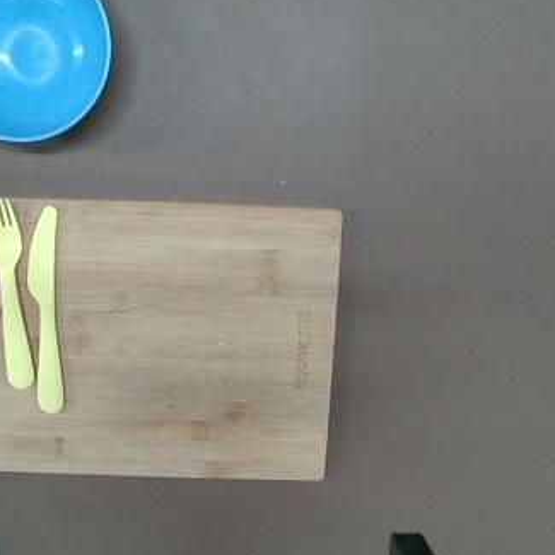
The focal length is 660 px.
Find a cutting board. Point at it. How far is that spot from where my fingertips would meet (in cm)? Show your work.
Where the fingertips would meet: at (196, 547), depth ≈ 16.4 cm
Cutting board: at (181, 342), depth ≈ 55.3 cm
Ahead = object depth - fingertip depth = 55.3 - 16.4 = 38.9 cm
Right of the fingertips ≈ -3.6 cm
Down from the fingertips ≈ -2.5 cm
Distance = √(ahead² + right² + down²) = √(38.9² + (-3.6)² + (-2.5)²) = 39.1 cm
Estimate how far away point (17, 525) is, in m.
0.599
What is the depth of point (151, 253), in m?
0.537
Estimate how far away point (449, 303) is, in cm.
56.0
